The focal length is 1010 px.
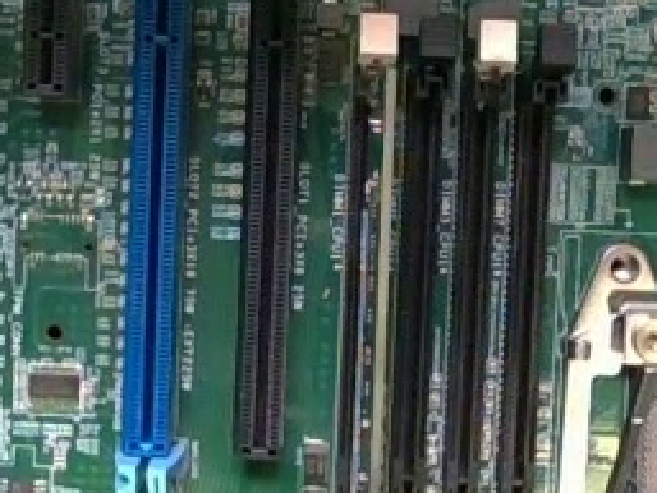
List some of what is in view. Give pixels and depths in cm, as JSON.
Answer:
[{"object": "motherboard", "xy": [88, 228], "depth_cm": 19.0}]

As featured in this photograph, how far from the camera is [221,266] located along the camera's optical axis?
191mm

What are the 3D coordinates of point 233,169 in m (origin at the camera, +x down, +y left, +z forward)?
(-0.015, 0.018, 0.190)

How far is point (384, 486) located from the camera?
0.633ft

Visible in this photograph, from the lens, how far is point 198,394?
0.632ft

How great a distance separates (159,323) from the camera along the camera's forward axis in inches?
7.24

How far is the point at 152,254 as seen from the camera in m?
0.183

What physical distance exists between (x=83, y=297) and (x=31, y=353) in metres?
0.015

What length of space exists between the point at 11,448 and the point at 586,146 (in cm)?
12.4

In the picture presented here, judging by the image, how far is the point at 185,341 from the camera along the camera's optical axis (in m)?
0.192

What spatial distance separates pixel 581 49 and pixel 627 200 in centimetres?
3.0

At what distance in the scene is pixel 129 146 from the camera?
0.189 metres

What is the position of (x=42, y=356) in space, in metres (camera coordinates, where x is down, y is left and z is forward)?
(0.021, 0.055, 0.191)

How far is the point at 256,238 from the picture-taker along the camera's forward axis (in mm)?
187

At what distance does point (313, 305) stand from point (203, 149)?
3.6 centimetres
